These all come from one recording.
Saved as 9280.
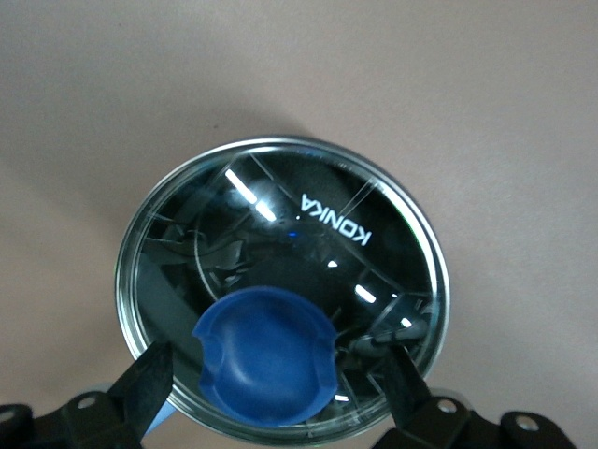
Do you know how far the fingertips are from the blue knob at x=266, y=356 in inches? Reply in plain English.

The gap from the gripper tips to the blue knob at x=266, y=356 is around 0.8 inches.

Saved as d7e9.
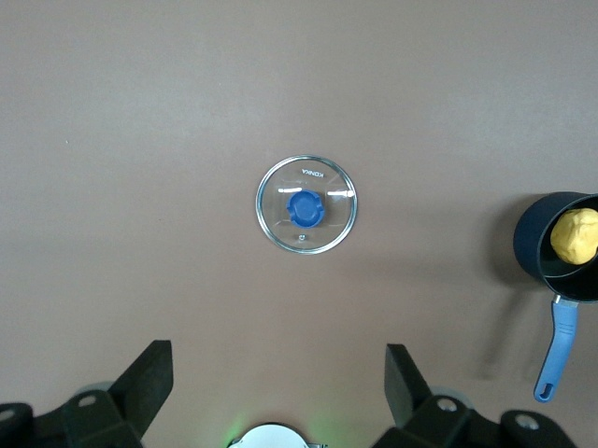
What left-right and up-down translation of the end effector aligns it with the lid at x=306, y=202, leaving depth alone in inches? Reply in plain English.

Lining up the fingers on the lid at x=306, y=202 means moving them 0.7 inches right and 2.6 inches up.

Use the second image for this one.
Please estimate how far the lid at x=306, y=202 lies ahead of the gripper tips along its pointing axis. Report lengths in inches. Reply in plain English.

In the gripper's forward direction, the gap from the tips to the lid at x=306, y=202 measures 16.3 inches.

